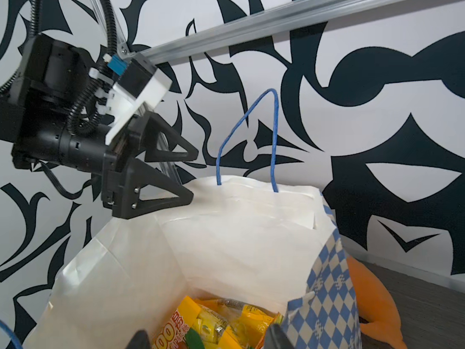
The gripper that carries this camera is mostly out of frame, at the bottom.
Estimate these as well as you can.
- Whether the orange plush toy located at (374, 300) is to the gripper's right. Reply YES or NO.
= YES.
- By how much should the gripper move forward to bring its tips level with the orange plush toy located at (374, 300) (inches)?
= 8.6
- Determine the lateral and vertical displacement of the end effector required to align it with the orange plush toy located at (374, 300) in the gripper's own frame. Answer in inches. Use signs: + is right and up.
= [8.8, -9.2]
